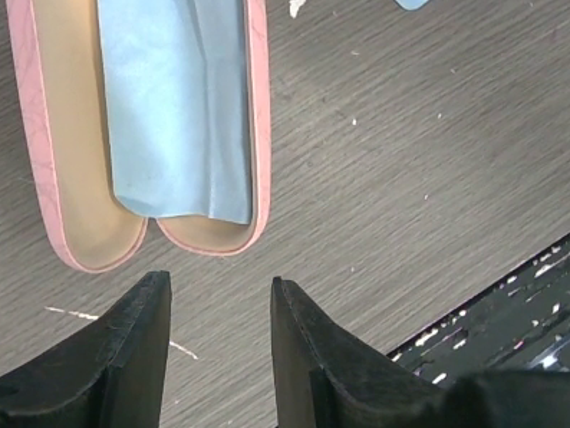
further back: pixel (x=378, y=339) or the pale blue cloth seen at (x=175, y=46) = pixel (x=378, y=339)
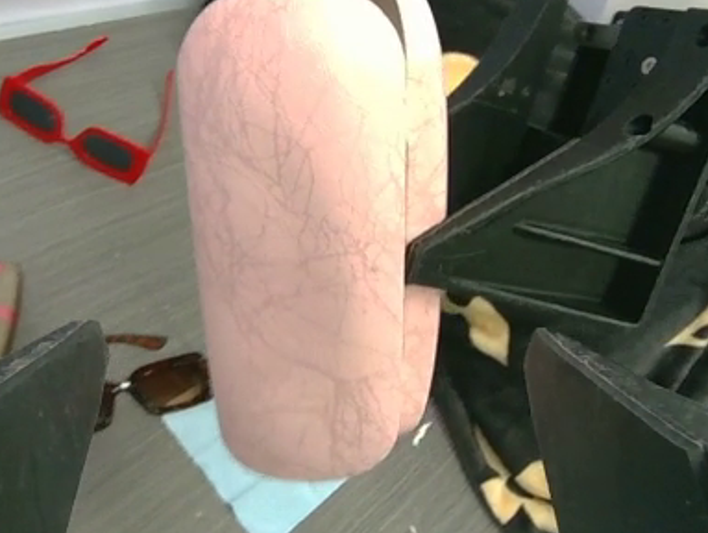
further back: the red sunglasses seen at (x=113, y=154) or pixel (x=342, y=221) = red sunglasses seen at (x=113, y=154)
